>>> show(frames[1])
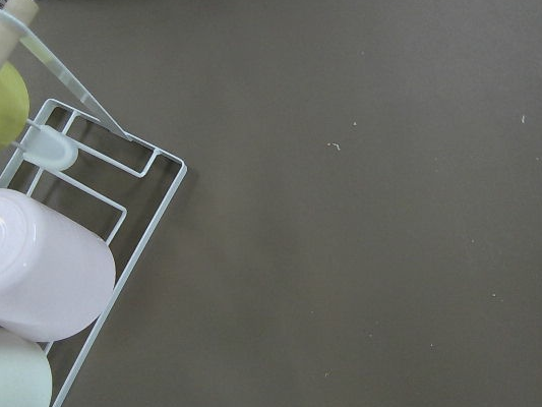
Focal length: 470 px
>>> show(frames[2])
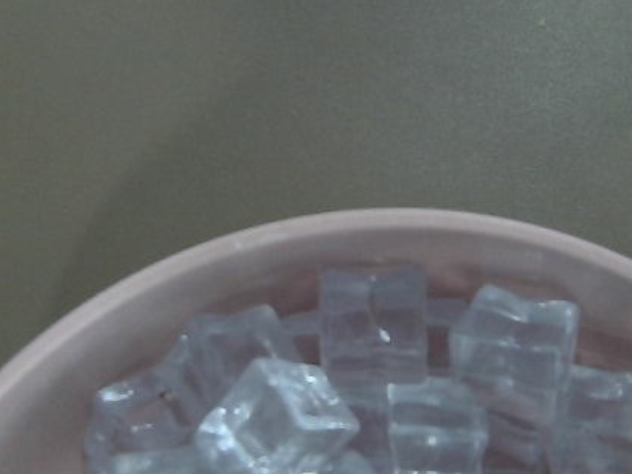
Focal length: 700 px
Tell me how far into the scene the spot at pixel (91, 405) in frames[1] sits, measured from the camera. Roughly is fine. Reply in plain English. It's about 36 centimeters away.
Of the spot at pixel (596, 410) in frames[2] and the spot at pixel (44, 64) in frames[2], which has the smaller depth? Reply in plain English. The spot at pixel (596, 410) in frames[2] is closest.
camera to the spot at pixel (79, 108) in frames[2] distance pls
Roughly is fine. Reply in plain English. Roughly 23 centimeters from the viewpoint.
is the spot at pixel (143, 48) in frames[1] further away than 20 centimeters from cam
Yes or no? yes
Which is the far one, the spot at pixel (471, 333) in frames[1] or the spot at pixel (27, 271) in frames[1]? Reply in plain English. The spot at pixel (471, 333) in frames[1].
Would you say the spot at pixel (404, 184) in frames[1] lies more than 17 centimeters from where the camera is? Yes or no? yes
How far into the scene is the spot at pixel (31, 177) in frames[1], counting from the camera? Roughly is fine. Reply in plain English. The spot at pixel (31, 177) in frames[1] sits about 39 centimeters away.
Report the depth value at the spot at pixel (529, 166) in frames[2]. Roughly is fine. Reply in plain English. Roughly 23 centimeters from the viewpoint.
